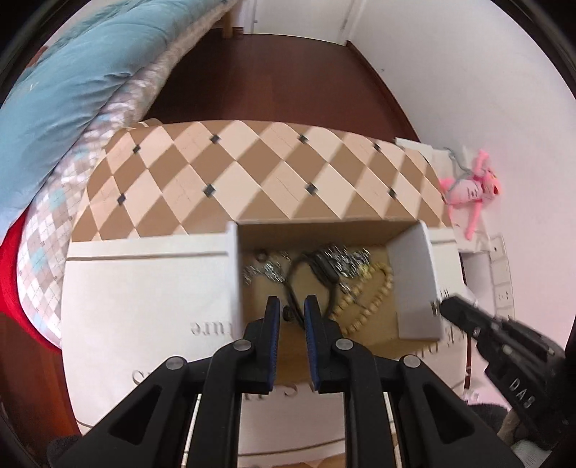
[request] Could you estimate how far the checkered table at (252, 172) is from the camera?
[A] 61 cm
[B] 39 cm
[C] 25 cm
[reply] [C]
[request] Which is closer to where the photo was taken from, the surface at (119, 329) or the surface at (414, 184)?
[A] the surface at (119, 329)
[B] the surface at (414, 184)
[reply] [A]
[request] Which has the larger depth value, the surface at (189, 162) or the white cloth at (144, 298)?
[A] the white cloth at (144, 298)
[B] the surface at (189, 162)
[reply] [B]
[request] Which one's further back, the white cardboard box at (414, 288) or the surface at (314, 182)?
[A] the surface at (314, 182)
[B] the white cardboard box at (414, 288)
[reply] [A]
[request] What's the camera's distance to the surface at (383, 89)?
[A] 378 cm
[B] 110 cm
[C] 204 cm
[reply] [B]
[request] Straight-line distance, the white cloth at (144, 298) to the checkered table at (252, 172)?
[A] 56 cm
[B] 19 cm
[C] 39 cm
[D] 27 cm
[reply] [B]
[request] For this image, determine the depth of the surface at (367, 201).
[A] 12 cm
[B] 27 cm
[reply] [B]
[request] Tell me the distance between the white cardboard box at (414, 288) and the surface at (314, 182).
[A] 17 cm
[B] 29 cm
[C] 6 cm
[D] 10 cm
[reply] [A]
